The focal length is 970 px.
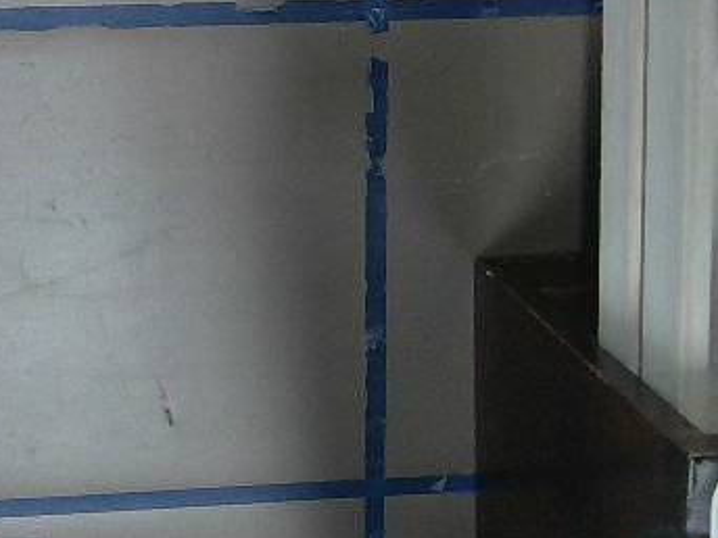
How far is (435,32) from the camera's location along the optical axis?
0.438m

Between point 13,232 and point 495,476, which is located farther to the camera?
point 495,476

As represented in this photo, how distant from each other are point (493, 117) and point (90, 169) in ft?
0.616

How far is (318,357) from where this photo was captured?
0.473m

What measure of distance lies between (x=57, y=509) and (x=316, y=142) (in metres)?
0.222

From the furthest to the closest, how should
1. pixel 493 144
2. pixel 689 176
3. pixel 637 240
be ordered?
pixel 493 144, pixel 637 240, pixel 689 176

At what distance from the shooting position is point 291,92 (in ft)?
1.428

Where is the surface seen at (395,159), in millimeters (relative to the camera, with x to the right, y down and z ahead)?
(17, -51, 452)

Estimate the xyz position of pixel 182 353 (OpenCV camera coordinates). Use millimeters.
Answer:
(-85, 41, 461)

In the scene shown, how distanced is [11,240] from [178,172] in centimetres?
8.4

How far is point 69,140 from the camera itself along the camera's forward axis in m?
0.425

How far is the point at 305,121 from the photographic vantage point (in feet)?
1.444

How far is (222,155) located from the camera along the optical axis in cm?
43.8

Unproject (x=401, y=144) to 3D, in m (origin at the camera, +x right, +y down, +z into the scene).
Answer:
(0.020, -0.058, 0.450)

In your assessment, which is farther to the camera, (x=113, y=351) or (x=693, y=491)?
(x=113, y=351)

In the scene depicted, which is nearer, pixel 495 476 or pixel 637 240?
pixel 637 240

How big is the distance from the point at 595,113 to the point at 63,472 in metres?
0.308

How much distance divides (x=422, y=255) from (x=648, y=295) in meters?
0.145

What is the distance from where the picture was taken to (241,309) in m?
0.460

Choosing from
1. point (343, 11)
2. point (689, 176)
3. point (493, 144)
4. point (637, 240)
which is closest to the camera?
point (689, 176)

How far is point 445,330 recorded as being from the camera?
1.573 ft

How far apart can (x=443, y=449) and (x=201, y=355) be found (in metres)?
0.131

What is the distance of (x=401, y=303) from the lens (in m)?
0.472
